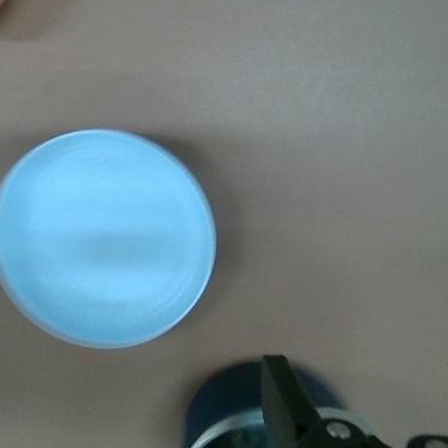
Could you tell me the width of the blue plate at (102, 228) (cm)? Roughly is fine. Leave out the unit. 20
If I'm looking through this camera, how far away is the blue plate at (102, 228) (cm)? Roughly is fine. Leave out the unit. 43
